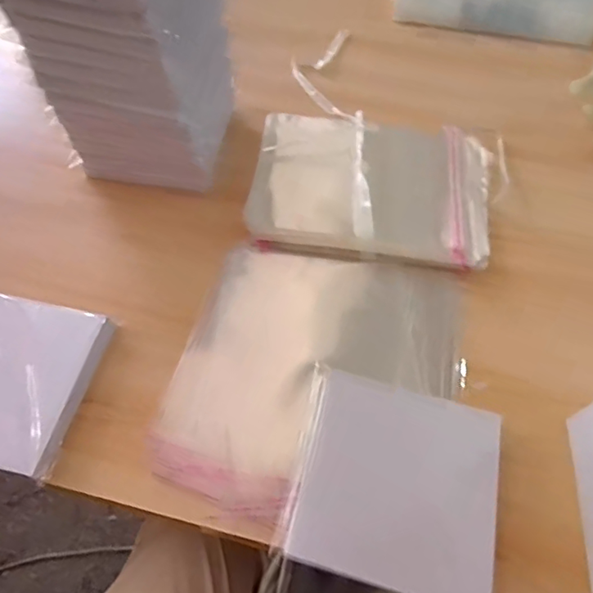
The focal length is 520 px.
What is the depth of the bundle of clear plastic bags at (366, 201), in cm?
59.9
